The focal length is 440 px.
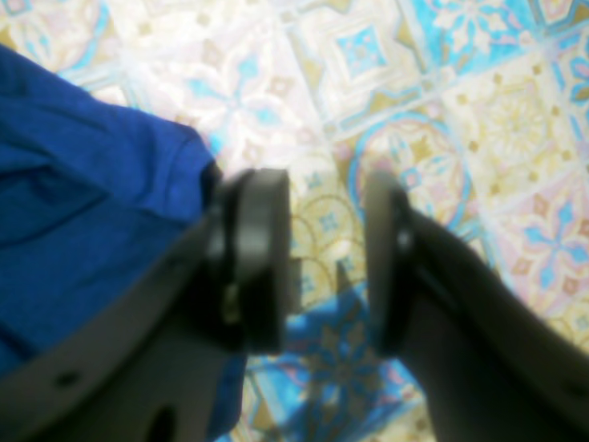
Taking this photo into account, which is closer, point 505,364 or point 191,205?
point 505,364

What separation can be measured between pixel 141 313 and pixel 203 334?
0.70 inches

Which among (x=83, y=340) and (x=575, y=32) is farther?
(x=575, y=32)

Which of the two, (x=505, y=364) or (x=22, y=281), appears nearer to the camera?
(x=505, y=364)

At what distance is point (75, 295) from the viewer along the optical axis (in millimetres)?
244

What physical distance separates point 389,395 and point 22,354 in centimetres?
21.1

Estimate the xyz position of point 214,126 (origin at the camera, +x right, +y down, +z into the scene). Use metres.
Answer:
(-0.047, -0.056, 0.264)

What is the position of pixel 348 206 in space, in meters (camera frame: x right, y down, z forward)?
(0.035, -0.009, 0.278)

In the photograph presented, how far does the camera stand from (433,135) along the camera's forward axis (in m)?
0.293

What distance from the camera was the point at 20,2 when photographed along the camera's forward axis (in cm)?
24.5

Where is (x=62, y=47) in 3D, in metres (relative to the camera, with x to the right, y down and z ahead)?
(-0.127, -0.095, 0.249)

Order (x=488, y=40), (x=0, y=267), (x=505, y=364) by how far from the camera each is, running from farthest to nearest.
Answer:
(x=488, y=40) → (x=0, y=267) → (x=505, y=364)

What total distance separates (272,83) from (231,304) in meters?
0.205

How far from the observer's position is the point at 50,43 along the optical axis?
0.812ft

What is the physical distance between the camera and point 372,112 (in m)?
0.284

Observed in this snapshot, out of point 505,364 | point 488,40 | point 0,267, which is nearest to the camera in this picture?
point 505,364

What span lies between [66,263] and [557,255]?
0.322 m

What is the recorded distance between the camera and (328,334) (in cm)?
27.3

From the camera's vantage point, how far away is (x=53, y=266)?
0.242m

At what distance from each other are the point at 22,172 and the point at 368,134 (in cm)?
19.7

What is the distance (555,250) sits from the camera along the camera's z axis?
0.310 metres

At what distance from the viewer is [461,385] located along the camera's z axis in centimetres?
7.2

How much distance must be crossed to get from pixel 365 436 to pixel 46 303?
0.665ft
